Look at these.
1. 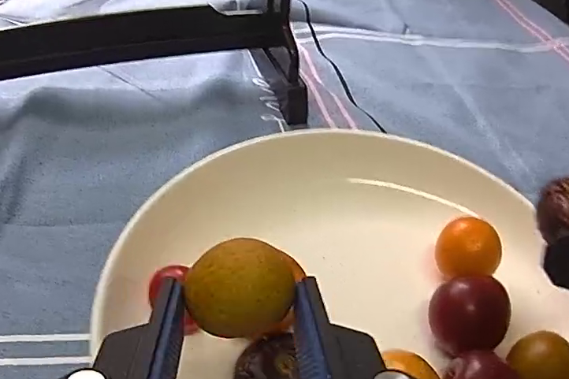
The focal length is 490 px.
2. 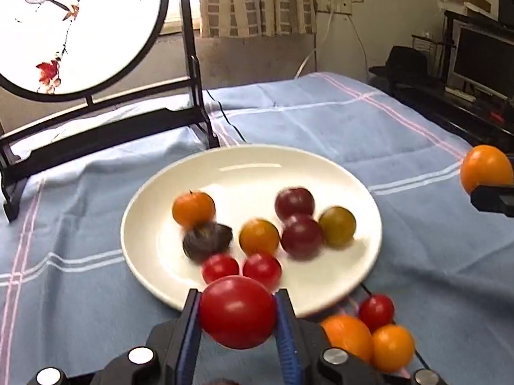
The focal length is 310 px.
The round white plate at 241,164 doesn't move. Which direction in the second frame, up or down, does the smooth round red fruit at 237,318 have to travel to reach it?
Up.
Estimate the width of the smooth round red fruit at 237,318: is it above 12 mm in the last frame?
Yes.
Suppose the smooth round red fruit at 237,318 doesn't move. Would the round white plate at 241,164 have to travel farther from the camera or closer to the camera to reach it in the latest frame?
Closer.
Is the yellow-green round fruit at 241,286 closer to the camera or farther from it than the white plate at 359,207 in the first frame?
Closer.
